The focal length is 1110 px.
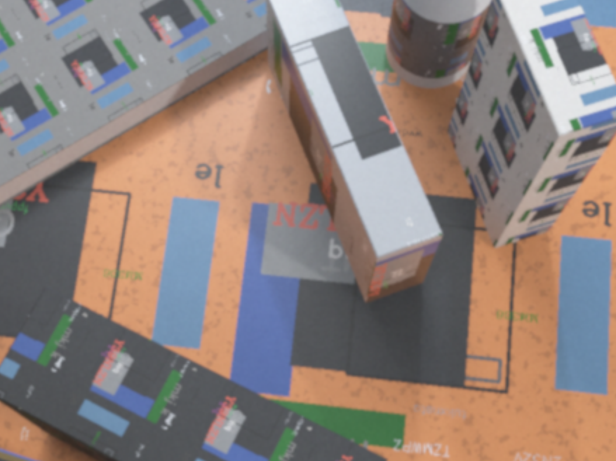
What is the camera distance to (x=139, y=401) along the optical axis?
0.547 metres

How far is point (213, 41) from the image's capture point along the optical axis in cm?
75.1

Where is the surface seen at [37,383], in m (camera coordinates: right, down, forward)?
(-0.137, 0.077, 0.549)

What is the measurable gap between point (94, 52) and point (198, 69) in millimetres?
73

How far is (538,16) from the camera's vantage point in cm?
58.2

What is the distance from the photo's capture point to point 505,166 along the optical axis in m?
0.659

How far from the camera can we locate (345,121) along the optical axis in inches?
25.75

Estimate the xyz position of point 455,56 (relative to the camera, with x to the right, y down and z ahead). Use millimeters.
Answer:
(95, -113, 733)

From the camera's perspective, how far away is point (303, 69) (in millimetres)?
665

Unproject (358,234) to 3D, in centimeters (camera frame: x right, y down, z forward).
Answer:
(3.0, 0.3, 66.1)

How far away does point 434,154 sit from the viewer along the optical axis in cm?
75.7

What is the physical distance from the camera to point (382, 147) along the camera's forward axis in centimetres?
64.9

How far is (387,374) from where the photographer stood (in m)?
0.708
